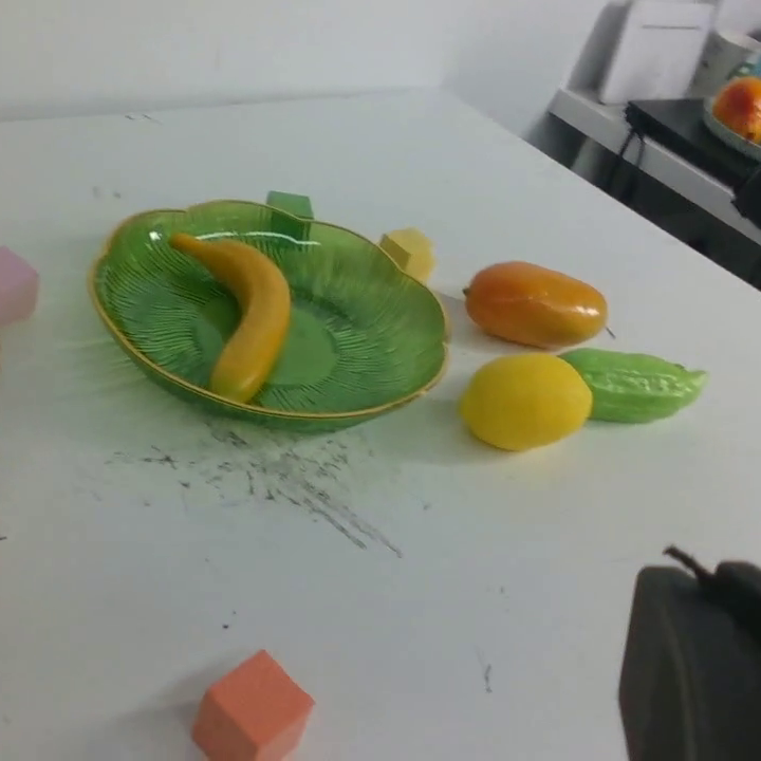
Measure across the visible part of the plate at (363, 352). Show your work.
Physical size ~ 24.3 cm
Edges: (93, 266), (444, 368)
Size in pixels = sqrt((444 - 93)**2 + (368 - 266)**2) = 366 px
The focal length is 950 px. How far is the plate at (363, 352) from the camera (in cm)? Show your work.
Distance from the camera = focal length * physical size / size in pixels = 950 * 24.3 / 366 = 63.1 cm
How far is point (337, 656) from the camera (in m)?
0.49
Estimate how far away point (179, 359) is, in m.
0.64
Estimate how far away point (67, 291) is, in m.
0.68
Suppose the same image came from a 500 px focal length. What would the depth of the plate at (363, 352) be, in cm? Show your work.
Distance from the camera = focal length * physical size / size in pixels = 500 * 24.3 / 366 = 33.2 cm
